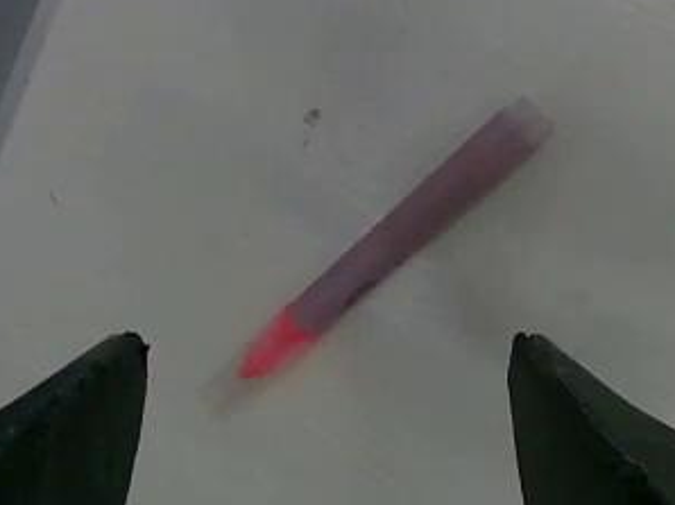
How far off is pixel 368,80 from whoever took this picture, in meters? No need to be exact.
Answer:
0.22 m
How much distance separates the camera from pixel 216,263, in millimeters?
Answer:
243 mm
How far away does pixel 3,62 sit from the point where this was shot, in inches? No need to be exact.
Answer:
11 in
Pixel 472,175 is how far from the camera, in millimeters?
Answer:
209 mm
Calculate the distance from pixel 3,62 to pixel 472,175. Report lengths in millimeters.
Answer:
165 mm
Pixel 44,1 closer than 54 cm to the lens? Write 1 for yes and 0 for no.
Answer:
1
